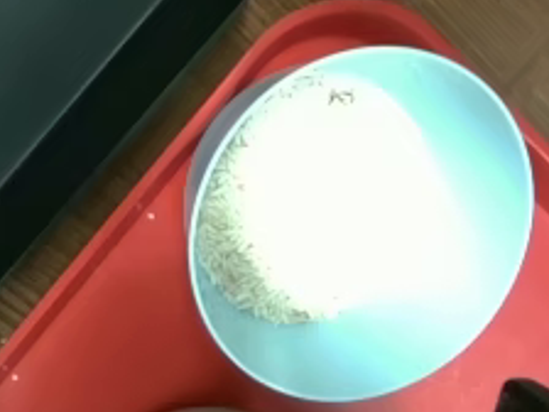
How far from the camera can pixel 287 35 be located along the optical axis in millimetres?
273

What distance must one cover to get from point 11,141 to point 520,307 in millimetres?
223

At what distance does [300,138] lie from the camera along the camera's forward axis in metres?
0.292

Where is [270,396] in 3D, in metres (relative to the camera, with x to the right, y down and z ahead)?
(-0.003, 0.075, 0.329)

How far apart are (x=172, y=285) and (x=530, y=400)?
0.699 ft

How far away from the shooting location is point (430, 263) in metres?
0.316

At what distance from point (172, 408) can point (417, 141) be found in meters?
0.138

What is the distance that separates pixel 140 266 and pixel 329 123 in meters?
0.085

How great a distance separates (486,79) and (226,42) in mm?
108

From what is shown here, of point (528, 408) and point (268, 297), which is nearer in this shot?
point (528, 408)

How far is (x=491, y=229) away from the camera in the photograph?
0.301m

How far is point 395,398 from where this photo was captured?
0.352 metres

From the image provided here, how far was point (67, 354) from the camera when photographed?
0.955 ft

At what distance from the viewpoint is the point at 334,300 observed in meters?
0.319

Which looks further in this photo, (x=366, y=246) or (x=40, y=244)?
(x=366, y=246)

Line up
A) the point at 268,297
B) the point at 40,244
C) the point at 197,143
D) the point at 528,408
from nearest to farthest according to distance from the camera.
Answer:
the point at 528,408 < the point at 40,244 < the point at 197,143 < the point at 268,297

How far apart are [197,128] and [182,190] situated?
2.8 cm

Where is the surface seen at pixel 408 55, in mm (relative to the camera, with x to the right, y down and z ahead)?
(41, -49, 265)

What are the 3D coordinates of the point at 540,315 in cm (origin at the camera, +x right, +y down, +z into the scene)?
(10.8, 4.4, 36.6)

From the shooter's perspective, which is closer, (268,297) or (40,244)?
(40,244)

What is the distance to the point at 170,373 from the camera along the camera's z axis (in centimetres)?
31.0

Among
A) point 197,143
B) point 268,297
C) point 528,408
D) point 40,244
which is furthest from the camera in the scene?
point 268,297

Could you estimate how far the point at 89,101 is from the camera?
26.2cm
